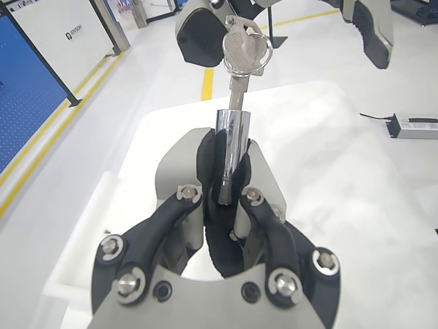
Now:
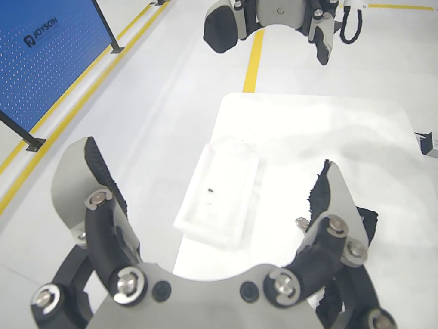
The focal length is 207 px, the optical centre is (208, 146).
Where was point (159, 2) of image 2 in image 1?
[116, 53]
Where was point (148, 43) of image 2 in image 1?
[106, 91]
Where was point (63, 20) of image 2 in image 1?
[9, 82]
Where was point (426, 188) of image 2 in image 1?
[384, 168]
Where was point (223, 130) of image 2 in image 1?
[136, 153]
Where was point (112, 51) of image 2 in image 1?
[70, 104]
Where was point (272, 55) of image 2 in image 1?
[224, 77]
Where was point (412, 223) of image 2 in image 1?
[376, 220]
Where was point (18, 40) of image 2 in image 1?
out of view
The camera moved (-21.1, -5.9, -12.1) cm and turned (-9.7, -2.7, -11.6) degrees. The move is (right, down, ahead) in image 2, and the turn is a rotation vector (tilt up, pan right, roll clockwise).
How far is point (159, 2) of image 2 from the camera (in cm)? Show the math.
Same point in image 1: (116, 53)
Lens distortion: small
Without the rotation = (116, 53) rotated by (9.7, 2.7, 11.6) degrees = (144, -8)
Parallax in x = 144 - 159 = -15 px
Pixels from centre = 144 - 208 = -64 px
Depth = (focal length * move right - pixels from centre * move ahead) / parallax = (207 * (-21.1) - (-64) * (-12.1)) / (-15) = (-4367.7 - 774.4) / (-15) = -5142.1 / (-15) = 342.8 cm
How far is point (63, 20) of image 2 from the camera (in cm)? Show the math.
Same point in image 1: (9, 82)
Lens distortion: too large to triangulate
Depth by eye ≈ 185.6 cm
